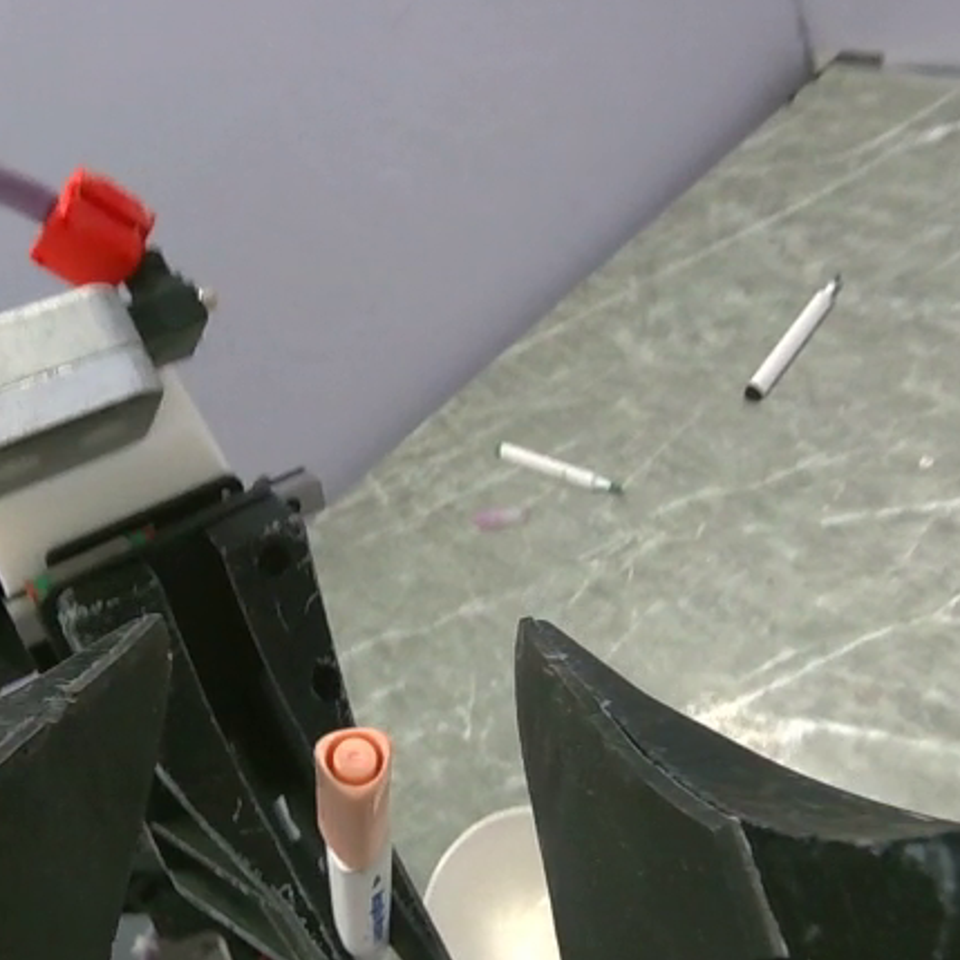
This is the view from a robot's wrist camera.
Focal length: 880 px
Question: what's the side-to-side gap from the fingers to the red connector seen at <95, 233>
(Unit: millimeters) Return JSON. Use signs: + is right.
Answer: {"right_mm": -50}

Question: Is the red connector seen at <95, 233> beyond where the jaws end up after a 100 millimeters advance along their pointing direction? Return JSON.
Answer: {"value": false}

